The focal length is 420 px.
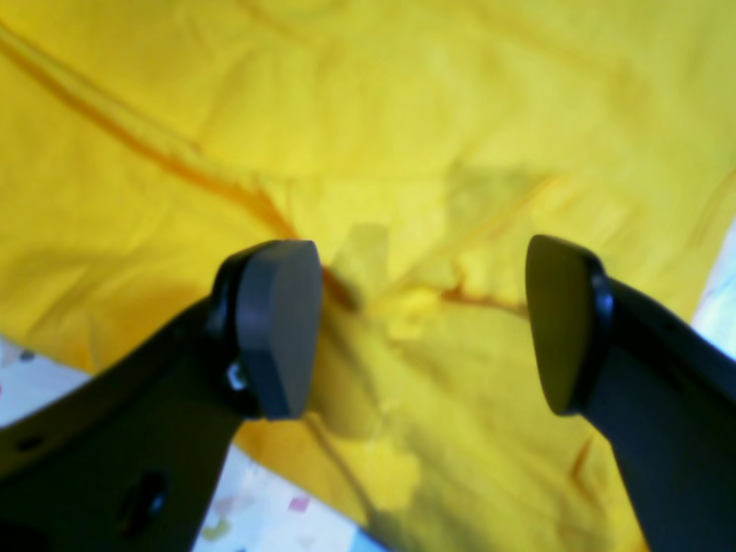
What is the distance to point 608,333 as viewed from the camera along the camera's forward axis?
75mm

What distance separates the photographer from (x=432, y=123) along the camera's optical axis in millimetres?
209

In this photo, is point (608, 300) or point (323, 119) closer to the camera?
point (608, 300)

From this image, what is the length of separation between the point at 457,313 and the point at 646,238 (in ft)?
0.339

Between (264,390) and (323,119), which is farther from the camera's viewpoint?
(323,119)

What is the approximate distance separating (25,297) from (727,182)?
1.129 ft

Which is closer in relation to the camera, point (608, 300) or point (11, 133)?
point (608, 300)

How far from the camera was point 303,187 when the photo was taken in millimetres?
211

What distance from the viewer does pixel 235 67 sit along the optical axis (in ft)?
0.714

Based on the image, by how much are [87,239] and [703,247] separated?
0.299 metres

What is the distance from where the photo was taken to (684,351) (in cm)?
6.0

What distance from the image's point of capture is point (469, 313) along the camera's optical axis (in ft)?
0.648

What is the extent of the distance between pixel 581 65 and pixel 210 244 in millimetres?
209

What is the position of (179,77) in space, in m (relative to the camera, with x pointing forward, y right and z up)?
(0.218, -0.091, 0.097)

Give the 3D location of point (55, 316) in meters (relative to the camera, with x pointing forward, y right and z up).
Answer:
(0.206, -0.139, -0.018)

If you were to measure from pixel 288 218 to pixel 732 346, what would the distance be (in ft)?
0.746

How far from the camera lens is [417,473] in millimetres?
190

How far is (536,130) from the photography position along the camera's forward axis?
205 millimetres

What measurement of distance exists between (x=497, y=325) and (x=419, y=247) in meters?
0.053

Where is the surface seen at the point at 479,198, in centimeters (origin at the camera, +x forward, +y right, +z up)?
(20.3, 5.6, 3.8)

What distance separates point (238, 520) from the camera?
195mm
